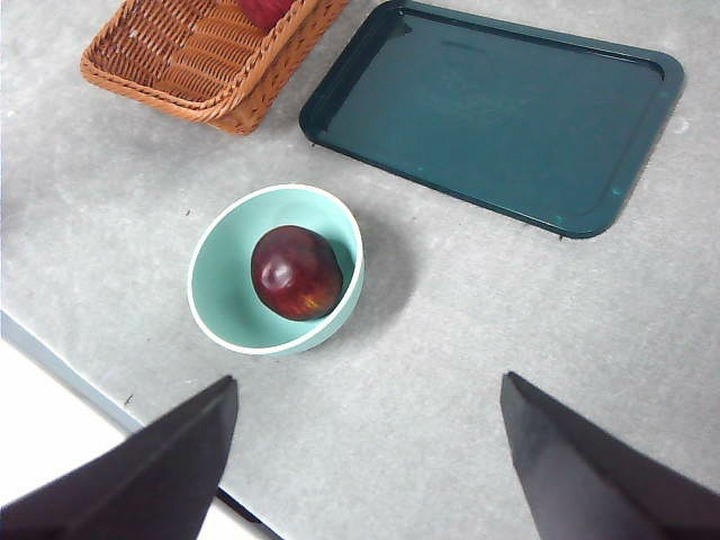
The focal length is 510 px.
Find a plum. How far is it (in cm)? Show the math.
Pixel: (295, 271)
Endpoints: (276, 229), (314, 317)
Size in pixels = √((314 - 276)² + (317 - 229)²) = 96 px
True size ≈ 6.4 cm
Depth = focal length × true size / size in pixels = 510 × 6.4 / 96 = 34.0 cm
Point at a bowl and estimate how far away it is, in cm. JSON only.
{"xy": [215, 282], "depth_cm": 35.2}
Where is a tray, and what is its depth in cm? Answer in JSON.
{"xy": [501, 113], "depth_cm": 39.4}
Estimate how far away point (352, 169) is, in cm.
41.3
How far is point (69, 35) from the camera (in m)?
0.601
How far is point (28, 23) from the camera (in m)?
0.640
